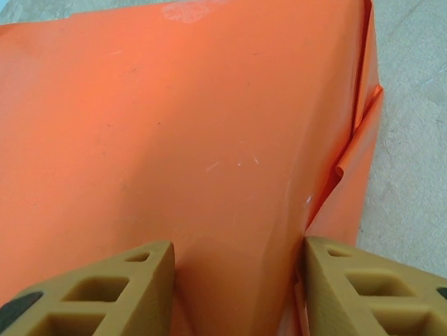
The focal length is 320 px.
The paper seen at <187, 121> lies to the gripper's left.
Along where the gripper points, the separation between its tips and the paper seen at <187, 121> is 3.1 centimeters.
